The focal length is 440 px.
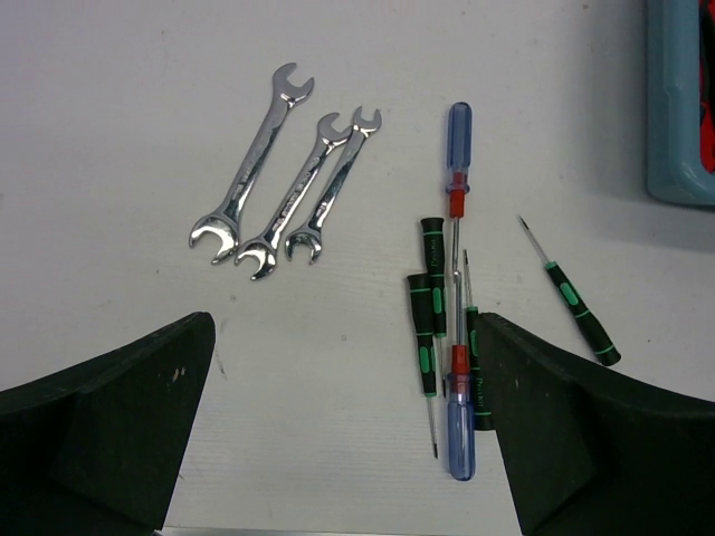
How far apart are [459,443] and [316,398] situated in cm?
11.6

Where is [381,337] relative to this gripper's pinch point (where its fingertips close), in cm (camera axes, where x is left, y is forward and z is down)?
(-2.3, 20.2, 3.5)

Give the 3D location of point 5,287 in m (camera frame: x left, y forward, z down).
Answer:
(0.263, 0.319, 0.010)

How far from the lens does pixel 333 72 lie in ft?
1.25

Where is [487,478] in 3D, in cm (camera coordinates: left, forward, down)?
(-10.2, 34.7, 16.3)

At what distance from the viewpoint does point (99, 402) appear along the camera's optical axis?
85mm

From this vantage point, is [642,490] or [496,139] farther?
[496,139]

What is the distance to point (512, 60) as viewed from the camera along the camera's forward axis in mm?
407

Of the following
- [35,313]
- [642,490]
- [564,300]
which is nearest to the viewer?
[642,490]

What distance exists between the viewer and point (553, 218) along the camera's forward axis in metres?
0.39

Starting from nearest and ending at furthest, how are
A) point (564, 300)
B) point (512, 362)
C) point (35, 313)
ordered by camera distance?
point (512, 362), point (35, 313), point (564, 300)

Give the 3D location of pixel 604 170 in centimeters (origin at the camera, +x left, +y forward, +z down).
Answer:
(-22.7, 40.2, -9.7)

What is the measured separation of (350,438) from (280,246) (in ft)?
0.53

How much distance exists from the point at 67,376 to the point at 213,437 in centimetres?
25.9

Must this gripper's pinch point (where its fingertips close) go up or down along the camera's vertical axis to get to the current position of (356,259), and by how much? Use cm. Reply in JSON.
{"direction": "up", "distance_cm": 2.8}

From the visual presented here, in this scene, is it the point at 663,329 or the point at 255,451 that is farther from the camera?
the point at 663,329

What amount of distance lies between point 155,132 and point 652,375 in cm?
47.0

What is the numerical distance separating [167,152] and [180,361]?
27.8 cm

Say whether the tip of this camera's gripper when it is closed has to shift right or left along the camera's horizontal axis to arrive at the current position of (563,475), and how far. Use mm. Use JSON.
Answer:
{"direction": "right", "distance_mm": 47}

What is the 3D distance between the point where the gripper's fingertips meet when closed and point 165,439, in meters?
0.06

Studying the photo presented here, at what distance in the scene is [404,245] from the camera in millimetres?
366

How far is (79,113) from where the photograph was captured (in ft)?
1.13

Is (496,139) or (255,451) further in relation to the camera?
(496,139)

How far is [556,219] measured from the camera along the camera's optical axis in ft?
1.27

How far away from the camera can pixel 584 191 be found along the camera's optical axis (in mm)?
396

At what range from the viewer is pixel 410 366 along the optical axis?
351 mm

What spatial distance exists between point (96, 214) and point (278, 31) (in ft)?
0.71
